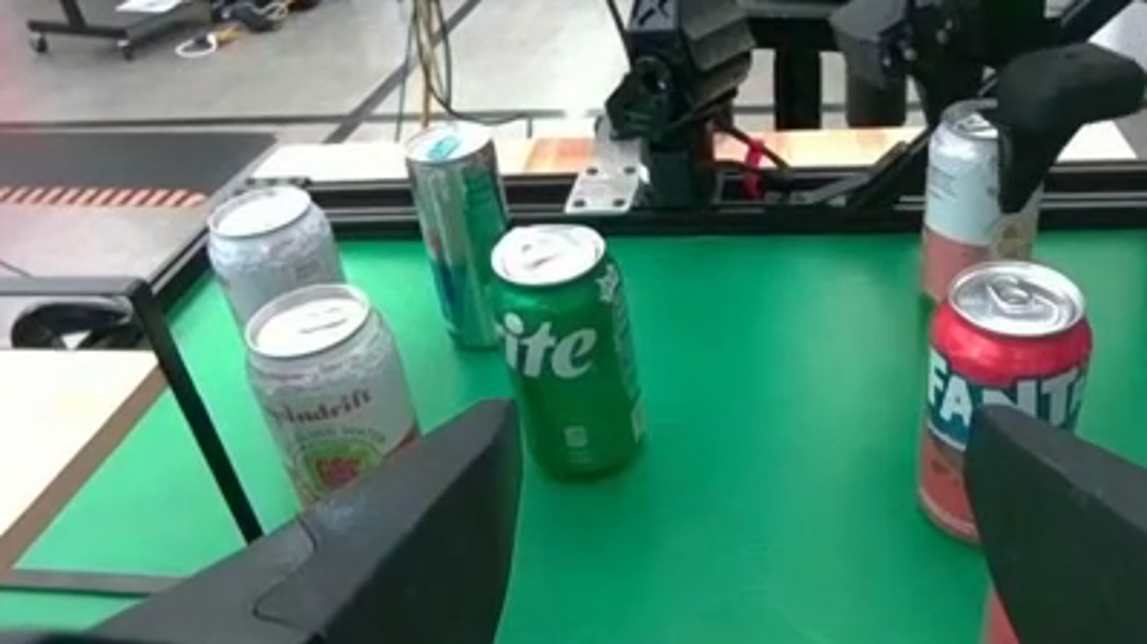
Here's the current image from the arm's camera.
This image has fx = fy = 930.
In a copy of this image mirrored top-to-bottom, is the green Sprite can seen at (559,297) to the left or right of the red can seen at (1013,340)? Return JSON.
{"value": "left"}
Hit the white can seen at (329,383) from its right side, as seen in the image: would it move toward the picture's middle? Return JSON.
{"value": "no"}
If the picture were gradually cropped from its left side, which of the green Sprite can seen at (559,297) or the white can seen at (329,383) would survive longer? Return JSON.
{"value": "the green Sprite can"}
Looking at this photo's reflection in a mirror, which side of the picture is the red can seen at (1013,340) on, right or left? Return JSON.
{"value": "left"}
